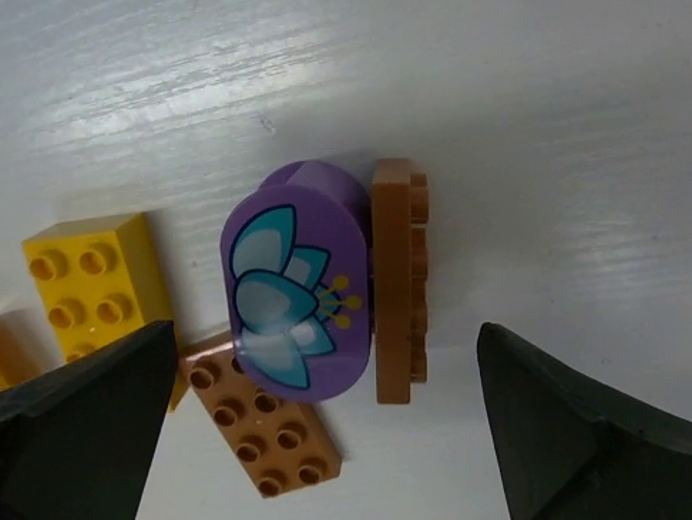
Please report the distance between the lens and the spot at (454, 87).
15.4 cm.

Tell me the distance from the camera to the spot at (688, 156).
15.4 cm.

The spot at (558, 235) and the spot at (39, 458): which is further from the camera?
The spot at (558, 235).

